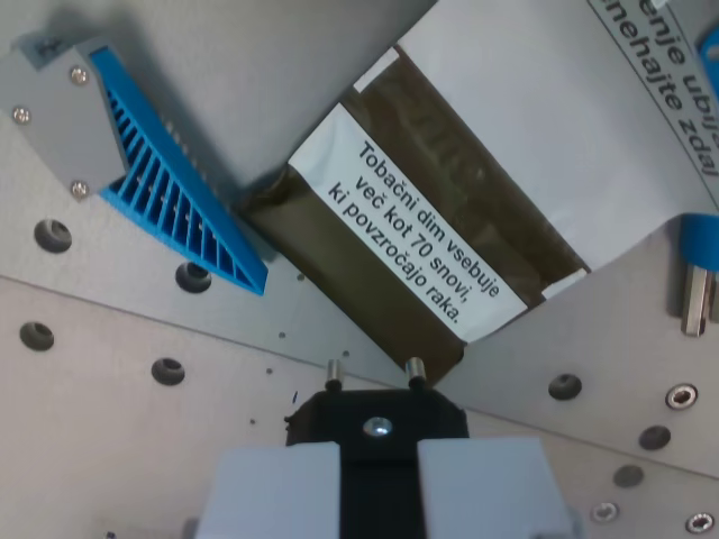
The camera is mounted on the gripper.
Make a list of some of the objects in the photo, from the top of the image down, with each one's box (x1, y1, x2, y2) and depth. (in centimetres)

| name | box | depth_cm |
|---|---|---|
| blue plastic bracket | [90, 47, 267, 295] | 30.5 |
| brown tobacco pouch | [240, 48, 589, 383] | 31.8 |

